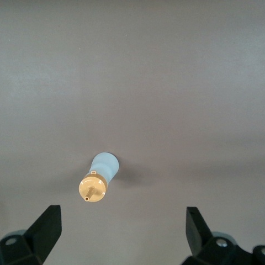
1. Should you shift left or right to be lined up with the bottle at <98, 177>?
Left
2. if the hand moves 50 cm straight ahead, does it still fall short of the bottle at <98, 177>
No
